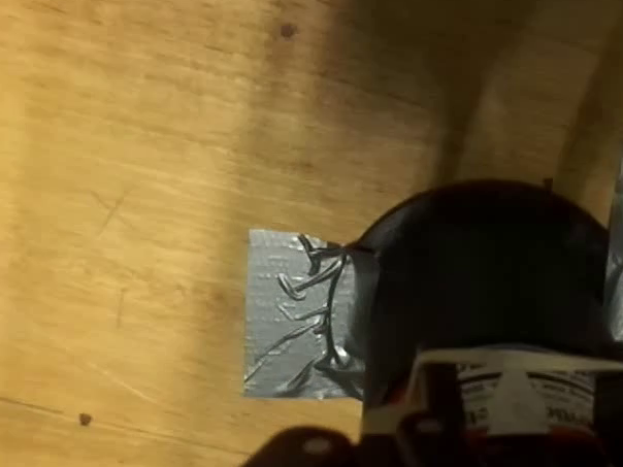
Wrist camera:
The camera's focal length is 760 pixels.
The 3D distance between the spot at (x=499, y=131) and the spot at (x=320, y=437) comes to 138 mm.
As the crow flies, the spot at (x=256, y=156) to the spot at (x=43, y=184) is 69 mm.
Of the pair the spot at (x=320, y=437) and the spot at (x=499, y=131), the one farther out is the spot at (x=499, y=131).
